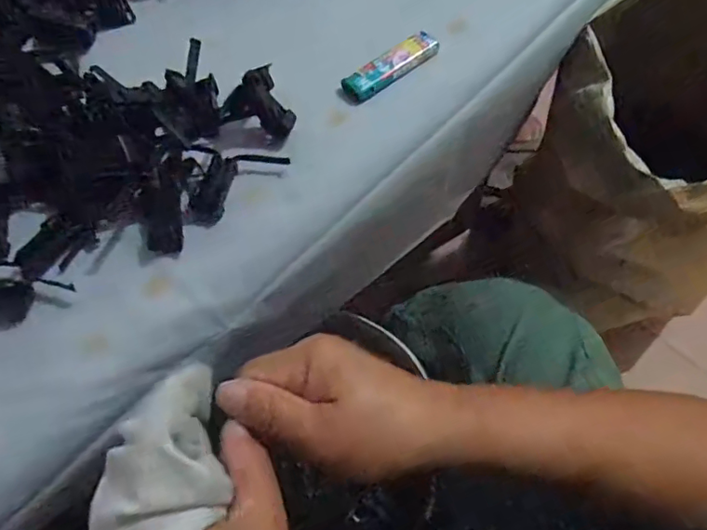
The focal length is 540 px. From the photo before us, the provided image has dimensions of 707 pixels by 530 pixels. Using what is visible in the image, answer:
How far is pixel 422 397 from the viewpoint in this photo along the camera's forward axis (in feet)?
0.814

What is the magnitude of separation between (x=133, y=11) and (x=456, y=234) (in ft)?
2.216

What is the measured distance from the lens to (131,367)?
0.317 m

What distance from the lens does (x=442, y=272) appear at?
896 millimetres

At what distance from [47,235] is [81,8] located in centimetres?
20.5

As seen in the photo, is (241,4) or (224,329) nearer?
(224,329)

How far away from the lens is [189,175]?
358mm

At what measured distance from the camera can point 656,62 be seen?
2.125 ft

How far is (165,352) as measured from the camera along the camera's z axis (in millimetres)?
320

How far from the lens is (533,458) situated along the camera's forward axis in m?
0.258

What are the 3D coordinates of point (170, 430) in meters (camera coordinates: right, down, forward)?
(-0.068, 0.062, 0.202)

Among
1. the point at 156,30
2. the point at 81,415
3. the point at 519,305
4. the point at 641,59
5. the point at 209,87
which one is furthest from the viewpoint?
the point at 641,59

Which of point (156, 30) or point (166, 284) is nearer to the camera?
point (166, 284)

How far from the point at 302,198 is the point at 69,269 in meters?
0.159

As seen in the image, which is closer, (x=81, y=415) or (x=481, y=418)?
(x=481, y=418)

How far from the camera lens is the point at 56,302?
33.3 centimetres

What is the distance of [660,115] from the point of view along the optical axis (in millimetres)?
681

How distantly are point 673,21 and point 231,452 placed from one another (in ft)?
2.165

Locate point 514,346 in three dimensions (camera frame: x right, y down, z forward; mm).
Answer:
(143, 72, 476)

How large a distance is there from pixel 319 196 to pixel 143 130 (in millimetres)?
128

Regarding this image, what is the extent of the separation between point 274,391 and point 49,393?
15.1 cm

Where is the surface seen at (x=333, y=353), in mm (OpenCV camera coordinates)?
(-10, 42, 258)

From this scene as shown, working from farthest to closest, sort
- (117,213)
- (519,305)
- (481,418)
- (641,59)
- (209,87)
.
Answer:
1. (641,59)
2. (519,305)
3. (209,87)
4. (117,213)
5. (481,418)
